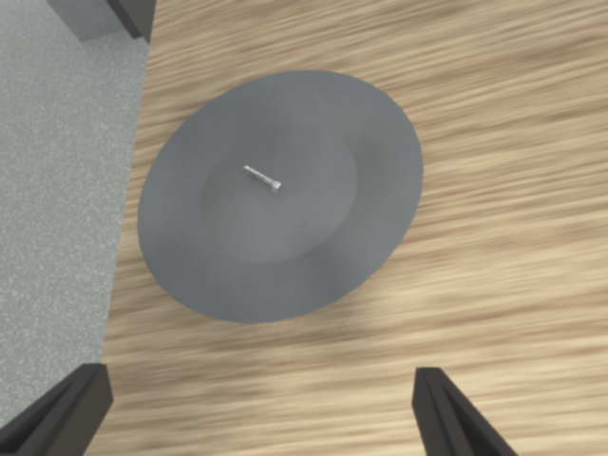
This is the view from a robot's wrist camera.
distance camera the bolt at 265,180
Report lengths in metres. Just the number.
0.363
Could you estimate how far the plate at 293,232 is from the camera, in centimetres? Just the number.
34.0
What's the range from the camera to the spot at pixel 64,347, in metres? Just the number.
1.479
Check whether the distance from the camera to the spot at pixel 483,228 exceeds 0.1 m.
yes
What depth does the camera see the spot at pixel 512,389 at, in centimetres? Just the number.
25.4
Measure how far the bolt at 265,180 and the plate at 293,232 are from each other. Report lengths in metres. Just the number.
0.056
